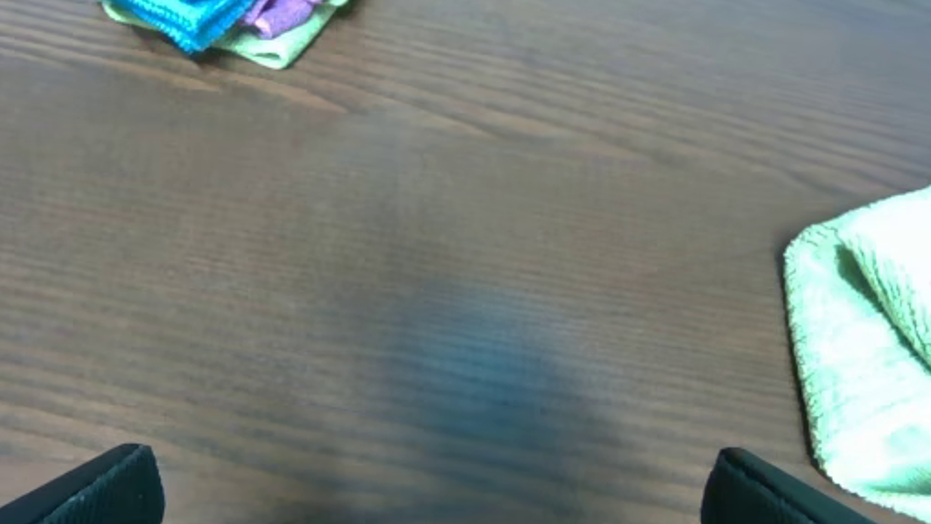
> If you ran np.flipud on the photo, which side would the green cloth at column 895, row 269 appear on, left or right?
Right
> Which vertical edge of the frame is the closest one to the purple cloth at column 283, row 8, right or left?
Left
